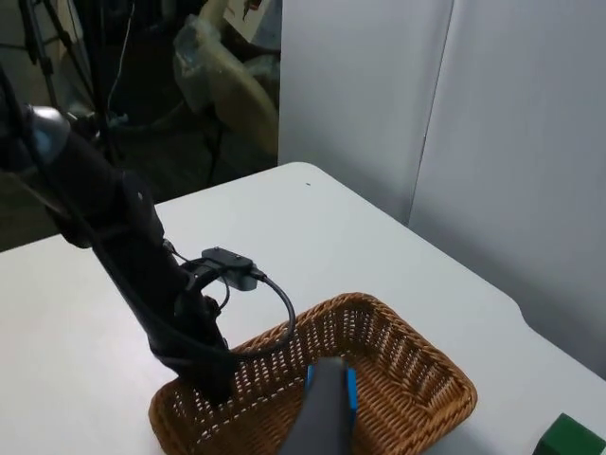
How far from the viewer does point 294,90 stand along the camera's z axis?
1199 mm

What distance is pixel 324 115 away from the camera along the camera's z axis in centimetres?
114.0

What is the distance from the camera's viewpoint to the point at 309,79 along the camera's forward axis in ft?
3.739

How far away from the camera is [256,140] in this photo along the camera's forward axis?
209.6 centimetres

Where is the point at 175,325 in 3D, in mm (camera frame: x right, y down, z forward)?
(-112, 72, 511)

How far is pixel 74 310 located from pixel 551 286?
648 mm

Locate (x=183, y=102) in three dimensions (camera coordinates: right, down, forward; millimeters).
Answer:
(-618, -736, 3015)

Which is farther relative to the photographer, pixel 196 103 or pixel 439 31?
pixel 196 103

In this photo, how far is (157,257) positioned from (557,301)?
593 millimetres

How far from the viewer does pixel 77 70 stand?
2.330m

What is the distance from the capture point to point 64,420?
0.612m

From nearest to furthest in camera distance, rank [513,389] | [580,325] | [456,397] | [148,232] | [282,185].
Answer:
[148,232] < [456,397] < [513,389] < [580,325] < [282,185]

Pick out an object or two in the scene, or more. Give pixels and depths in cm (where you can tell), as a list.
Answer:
- blue cube (352, 387)
- basket (418, 353): 65.3 cm
- green cube (572, 438): 58.2 cm

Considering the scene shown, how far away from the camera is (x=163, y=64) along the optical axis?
3010mm

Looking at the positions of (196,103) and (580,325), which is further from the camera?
(196,103)

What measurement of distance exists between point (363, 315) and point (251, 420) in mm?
186

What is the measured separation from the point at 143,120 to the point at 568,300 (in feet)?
8.385

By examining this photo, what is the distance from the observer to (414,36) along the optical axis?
2.888 ft
